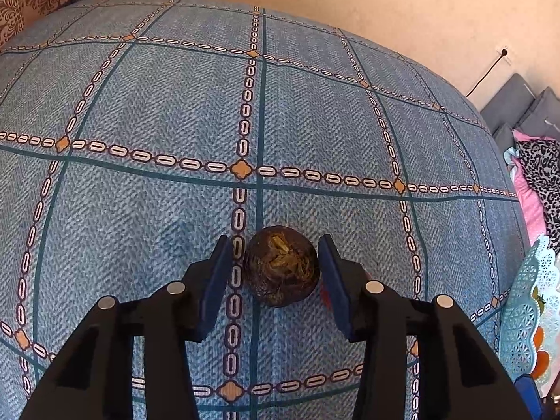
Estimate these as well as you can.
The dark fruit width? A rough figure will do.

roughly 4 centimeters

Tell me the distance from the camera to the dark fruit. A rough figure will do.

roughly 10 centimeters

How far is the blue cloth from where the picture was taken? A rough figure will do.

roughly 13 centimeters

